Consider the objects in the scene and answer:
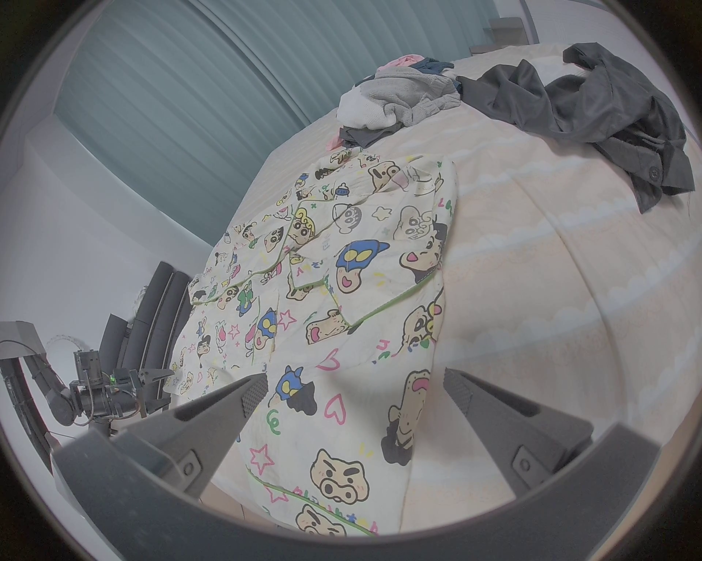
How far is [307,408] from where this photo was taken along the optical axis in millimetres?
138

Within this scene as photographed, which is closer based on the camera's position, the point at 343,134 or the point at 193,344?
the point at 193,344

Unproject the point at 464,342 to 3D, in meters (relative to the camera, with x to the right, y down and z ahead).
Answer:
(0.077, 0.042, 0.114)

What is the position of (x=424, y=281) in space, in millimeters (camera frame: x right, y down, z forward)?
(59, 0, 147)

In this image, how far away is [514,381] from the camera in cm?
8.6

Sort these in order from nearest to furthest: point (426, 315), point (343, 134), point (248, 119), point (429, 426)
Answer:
point (429, 426) < point (426, 315) < point (343, 134) < point (248, 119)

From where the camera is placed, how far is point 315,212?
244 millimetres

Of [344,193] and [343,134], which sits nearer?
[344,193]

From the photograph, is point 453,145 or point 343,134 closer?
point 453,145

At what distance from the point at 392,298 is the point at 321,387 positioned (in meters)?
0.09

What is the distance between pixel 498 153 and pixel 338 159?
24.3 cm

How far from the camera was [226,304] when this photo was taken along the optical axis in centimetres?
29.6

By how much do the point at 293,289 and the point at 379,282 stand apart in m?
0.13

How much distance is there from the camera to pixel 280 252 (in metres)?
0.25

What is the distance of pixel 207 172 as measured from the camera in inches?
48.59

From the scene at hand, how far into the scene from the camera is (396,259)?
13.2 centimetres

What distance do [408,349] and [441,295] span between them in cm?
4.8

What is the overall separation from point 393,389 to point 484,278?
0.10 metres

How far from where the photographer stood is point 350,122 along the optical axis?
31.5 cm

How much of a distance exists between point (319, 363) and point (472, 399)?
0.12m

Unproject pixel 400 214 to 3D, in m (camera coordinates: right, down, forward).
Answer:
(0.055, -0.074, 0.198)

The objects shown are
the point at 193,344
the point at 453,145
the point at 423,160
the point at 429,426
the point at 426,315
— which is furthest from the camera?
the point at 193,344

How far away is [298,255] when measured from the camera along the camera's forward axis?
0.809 feet
